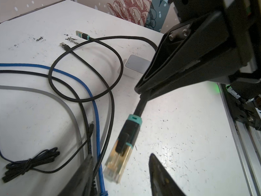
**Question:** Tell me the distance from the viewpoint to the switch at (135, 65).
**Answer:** roughly 30.3cm

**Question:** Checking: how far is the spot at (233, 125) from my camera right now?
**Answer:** roughly 29.4cm

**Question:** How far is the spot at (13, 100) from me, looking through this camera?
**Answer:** roughly 19.1cm

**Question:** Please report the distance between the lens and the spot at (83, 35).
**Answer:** roughly 35.5cm

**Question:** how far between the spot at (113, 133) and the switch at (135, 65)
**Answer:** roughly 18.0cm

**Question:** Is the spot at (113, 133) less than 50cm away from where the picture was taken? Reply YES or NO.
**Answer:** YES

